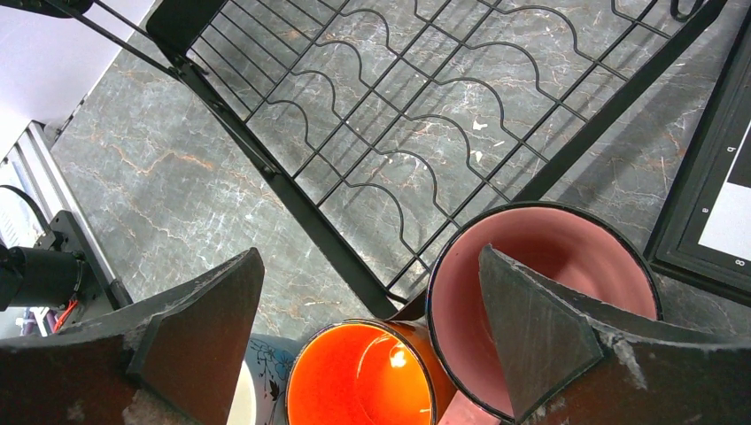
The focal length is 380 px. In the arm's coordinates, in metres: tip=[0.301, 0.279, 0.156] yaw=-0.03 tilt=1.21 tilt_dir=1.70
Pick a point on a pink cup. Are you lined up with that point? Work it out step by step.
Pink cup: at (545, 234)
Where the gripper would land, going straight down: (448, 289)
Offset right in the image ≈ 0.066 m
Offset up in the image ≈ 0.011 m
Image right, in the arm's axes = (cos(yaw), sin(yaw)) = (cos(-0.03), sin(-0.03)) = (1.000, -0.030)
Image up, in the arm's axes = (-sin(yaw), cos(yaw)) = (0.030, 1.000)
Move = offset right * image right + offset up * image up = 0.066 * (1.000, -0.030) + 0.011 * (0.030, 1.000) = (0.066, 0.009) m
Goal = tip + move = (0.301, 0.279) + (0.066, 0.009) = (0.367, 0.288) m
Length of the move = sqrt(0.066^2 + 0.009^2) = 0.067 m
Lined up (within 0.02 m)? 0.067 >= 0.02, so no
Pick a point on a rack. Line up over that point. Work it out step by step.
Rack: at (413, 111)
Where the gripper would land, going straight down: (448, 289)
Offset right in the image ≈ -0.020 m
Offset up in the image ≈ 0.149 m
Image right, in the arm's axes = (cos(yaw), sin(yaw)) = (cos(-0.03), sin(-0.03)) = (1.000, -0.030)
Image up, in the arm's axes = (-sin(yaw), cos(yaw)) = (0.030, 1.000)
Move = offset right * image right + offset up * image up = -0.020 * (1.000, -0.030) + 0.149 * (0.030, 1.000) = (-0.016, 0.150) m
Goal = tip + move = (0.301, 0.279) + (-0.016, 0.150) = (0.285, 0.429) m
Length of the move = sqrt((-0.016)^2 + 0.150^2) = 0.151 m
Lined up to begin with (within 0.02 m)? 0.151 >= 0.02, so no
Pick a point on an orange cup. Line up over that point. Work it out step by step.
Orange cup: at (368, 378)
Where the gripper would land, going straight down: (448, 289)
Offset right in the image ≈ -0.053 m
Offset up in the image ≈ -0.060 m
Image right, in the arm's axes = (cos(yaw), sin(yaw)) = (cos(-0.03), sin(-0.03)) = (1.000, -0.030)
Image up, in the arm's axes = (-sin(yaw), cos(yaw)) = (0.030, 1.000)
Move = offset right * image right + offset up * image up = -0.053 * (1.000, -0.030) + (-0.060) * (0.030, 1.000) = (-0.055, -0.058) m
Goal = tip + move = (0.301, 0.279) + (-0.055, -0.058) = (0.246, 0.221) m
Length of the move = sqrt((-0.055)^2 + (-0.058)^2) = 0.080 m
Lined up to begin with (within 0.02 m)? 0.080 >= 0.02, so no
